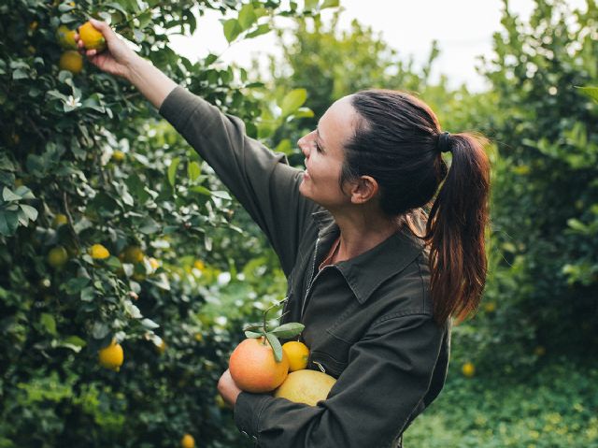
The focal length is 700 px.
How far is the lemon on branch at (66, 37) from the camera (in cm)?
185.8
